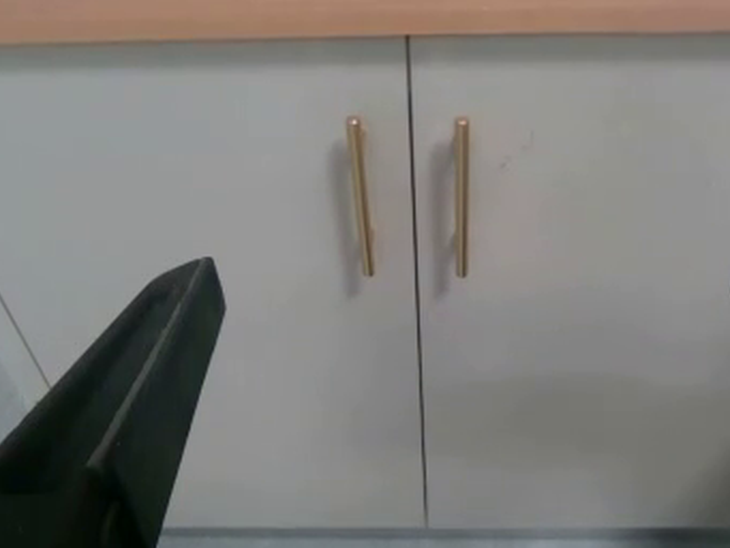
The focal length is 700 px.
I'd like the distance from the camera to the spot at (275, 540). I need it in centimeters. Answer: About 101.3 cm
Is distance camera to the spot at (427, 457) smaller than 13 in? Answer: No
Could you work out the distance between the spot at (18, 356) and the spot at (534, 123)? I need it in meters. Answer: About 0.568 m
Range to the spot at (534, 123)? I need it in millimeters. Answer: About 528 mm
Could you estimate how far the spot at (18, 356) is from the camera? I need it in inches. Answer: About 29.3 in
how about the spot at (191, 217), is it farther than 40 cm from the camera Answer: Yes
